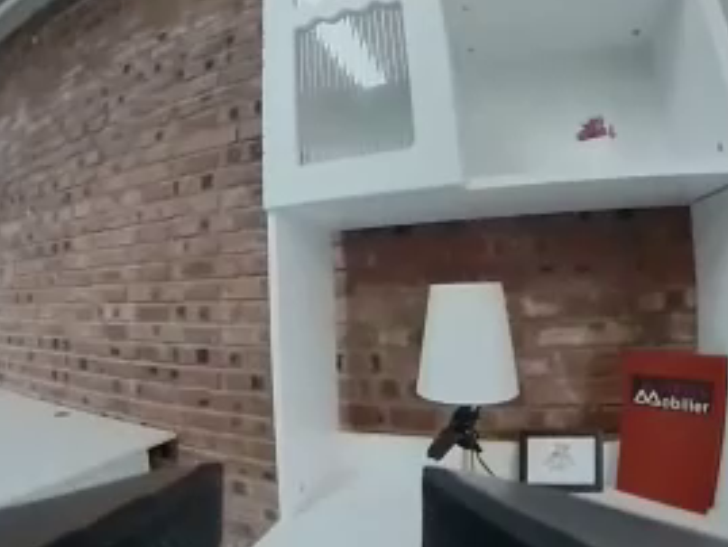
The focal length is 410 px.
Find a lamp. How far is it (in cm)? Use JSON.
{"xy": [466, 364], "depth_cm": 56.3}
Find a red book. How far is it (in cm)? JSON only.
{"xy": [677, 394], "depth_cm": 51.4}
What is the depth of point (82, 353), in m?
1.293
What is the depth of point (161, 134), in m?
1.183
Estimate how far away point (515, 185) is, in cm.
50.9
